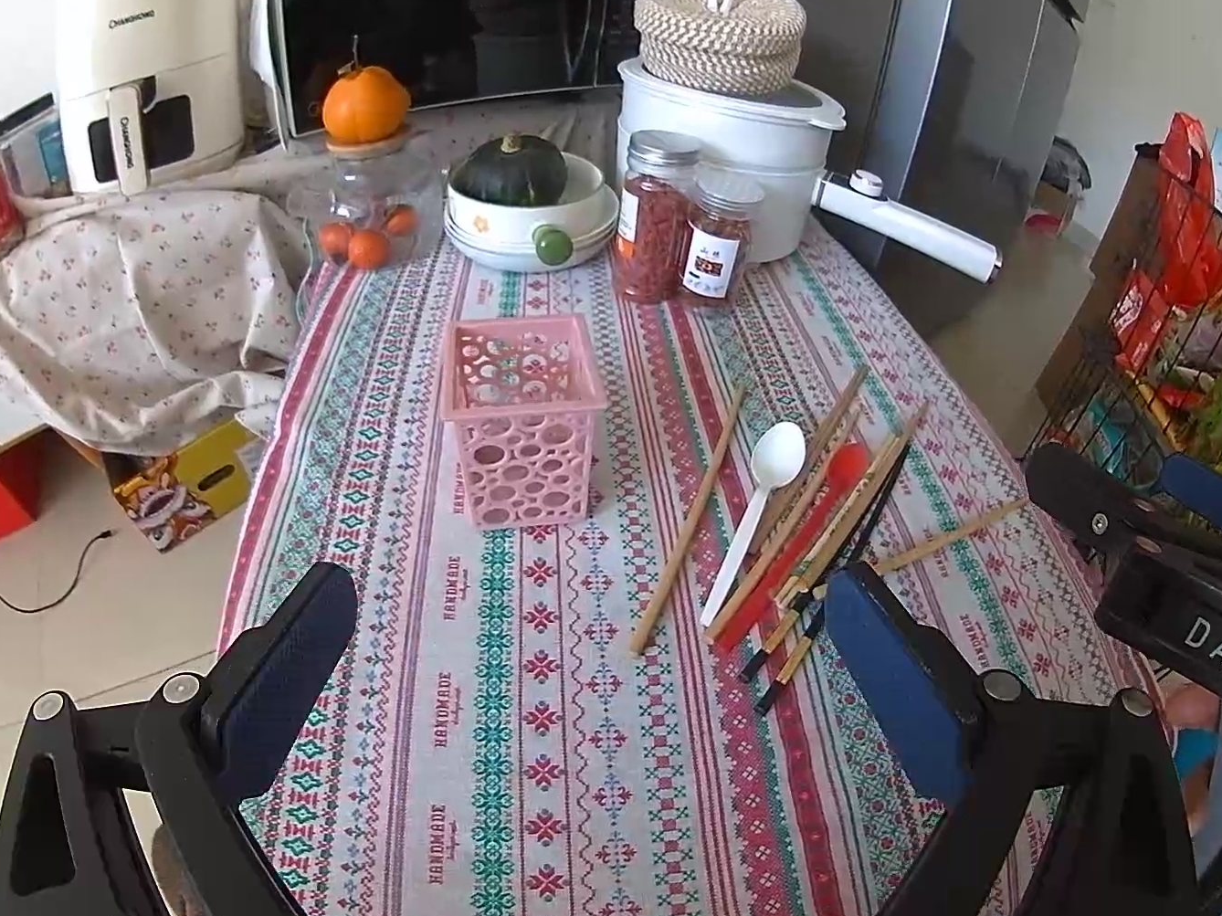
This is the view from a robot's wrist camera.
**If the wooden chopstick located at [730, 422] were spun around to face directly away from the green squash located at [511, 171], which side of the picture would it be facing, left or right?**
right

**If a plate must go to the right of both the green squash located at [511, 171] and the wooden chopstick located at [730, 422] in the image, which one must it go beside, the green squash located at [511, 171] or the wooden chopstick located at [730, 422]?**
the wooden chopstick

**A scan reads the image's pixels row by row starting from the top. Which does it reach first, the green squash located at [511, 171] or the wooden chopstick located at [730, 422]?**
the green squash

